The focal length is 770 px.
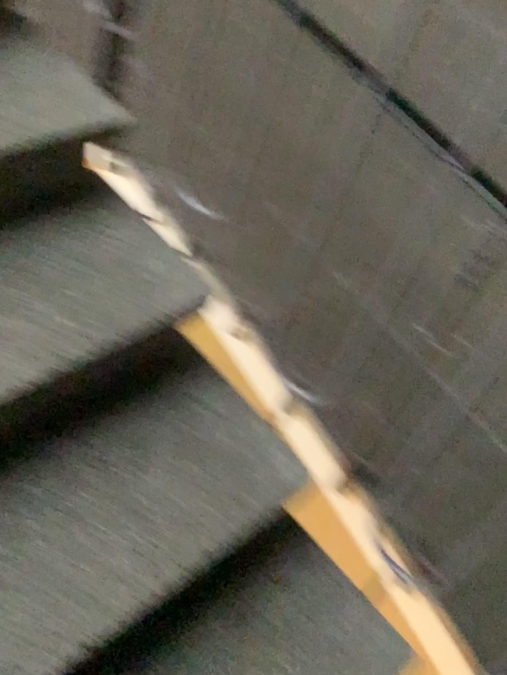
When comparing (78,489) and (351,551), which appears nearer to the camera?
(78,489)

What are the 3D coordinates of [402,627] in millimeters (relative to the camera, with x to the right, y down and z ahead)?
(382, 746, 2065)

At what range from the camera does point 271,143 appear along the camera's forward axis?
2877mm

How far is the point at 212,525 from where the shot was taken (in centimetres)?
120

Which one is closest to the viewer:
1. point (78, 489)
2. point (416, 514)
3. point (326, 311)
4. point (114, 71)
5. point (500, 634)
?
point (78, 489)

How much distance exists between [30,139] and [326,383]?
50.1 inches

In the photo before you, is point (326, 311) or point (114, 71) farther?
point (114, 71)

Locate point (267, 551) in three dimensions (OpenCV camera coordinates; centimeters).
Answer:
(2, 36, 135)

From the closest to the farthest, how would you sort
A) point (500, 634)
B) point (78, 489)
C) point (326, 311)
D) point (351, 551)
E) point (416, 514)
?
point (78, 489)
point (351, 551)
point (500, 634)
point (416, 514)
point (326, 311)

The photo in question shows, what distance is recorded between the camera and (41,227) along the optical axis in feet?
4.11

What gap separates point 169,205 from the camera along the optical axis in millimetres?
2492

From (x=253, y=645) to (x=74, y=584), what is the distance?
1.06ft

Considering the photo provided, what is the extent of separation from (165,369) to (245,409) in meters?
0.18

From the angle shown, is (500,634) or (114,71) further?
(114,71)

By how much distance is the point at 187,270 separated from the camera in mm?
1322

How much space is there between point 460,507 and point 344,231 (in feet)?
3.21

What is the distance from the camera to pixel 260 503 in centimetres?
125

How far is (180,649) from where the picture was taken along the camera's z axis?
121 centimetres

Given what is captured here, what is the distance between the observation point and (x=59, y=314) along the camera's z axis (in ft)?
3.78

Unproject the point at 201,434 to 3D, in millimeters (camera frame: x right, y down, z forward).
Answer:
(-85, 159, 1274)

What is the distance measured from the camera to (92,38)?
3036 millimetres

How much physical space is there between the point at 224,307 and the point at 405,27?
2387 mm

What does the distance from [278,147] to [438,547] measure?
1.57 meters
